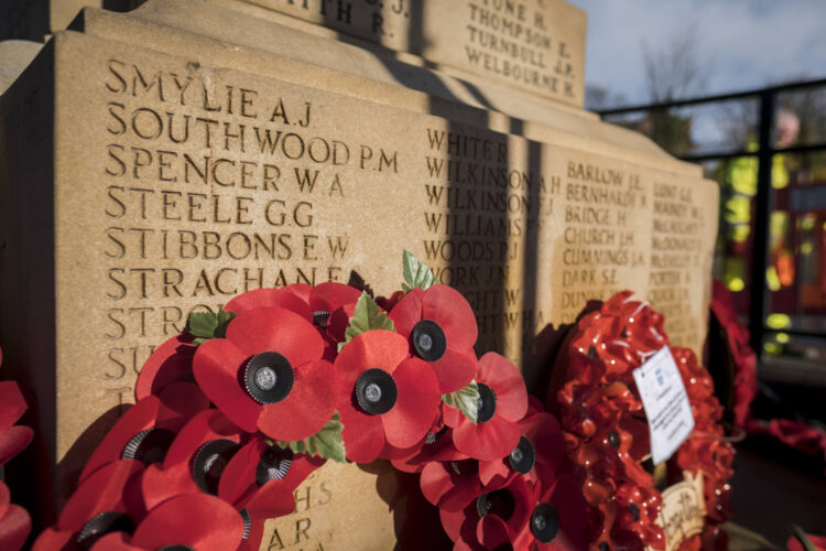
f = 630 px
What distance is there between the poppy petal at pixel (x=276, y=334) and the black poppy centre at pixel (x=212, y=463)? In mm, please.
Approximately 76 mm.
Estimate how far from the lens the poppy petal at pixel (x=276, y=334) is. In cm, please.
Approximately 33.4 cm.
